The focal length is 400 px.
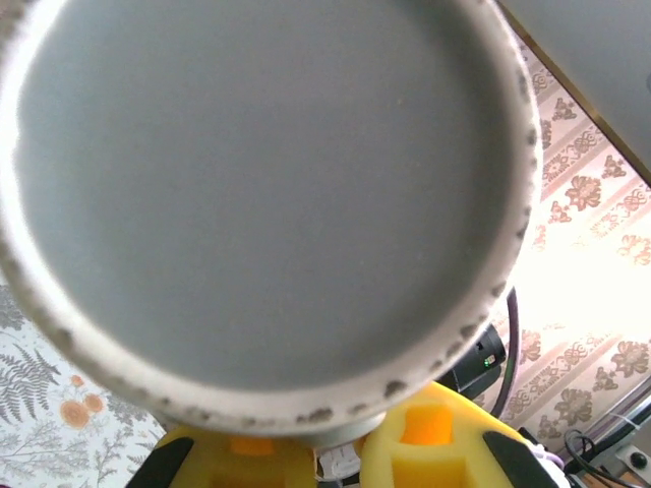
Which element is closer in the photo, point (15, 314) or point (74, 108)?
point (74, 108)

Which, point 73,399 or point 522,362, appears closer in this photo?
point 73,399

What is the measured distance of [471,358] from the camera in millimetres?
245

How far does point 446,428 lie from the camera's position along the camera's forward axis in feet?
0.224

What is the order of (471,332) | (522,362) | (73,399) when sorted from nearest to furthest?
(471,332), (73,399), (522,362)

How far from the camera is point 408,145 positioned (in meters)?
0.058

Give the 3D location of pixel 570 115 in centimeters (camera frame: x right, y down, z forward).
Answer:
(45.1, -24.2, 73.4)

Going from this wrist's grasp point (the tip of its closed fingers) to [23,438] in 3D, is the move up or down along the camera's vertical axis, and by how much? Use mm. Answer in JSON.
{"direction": "down", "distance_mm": 179}

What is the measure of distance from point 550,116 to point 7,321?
3.072 ft

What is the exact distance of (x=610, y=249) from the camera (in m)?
0.720

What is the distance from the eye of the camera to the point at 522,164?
2.19 inches

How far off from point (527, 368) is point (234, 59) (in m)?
0.796

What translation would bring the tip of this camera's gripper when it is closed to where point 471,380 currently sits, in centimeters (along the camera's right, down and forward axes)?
(9.1, 5.4, 16.3)

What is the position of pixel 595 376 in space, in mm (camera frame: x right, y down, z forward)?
(484, 240, 712)

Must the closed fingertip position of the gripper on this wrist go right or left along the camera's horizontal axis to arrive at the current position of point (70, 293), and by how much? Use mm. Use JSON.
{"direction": "left", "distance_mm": 36}

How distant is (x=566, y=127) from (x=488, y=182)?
823 mm

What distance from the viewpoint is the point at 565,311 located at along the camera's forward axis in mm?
717

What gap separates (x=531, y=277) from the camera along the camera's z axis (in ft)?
2.365

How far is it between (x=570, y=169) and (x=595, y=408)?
439mm

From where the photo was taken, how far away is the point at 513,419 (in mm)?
712

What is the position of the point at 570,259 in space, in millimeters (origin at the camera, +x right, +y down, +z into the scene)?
(443, 28, 721)

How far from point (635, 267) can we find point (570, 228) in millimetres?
137

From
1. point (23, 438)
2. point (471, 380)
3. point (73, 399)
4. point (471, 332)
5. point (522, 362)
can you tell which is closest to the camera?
point (471, 332)

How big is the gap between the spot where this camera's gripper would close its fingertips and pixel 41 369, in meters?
0.583

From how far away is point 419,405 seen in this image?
0.236 ft
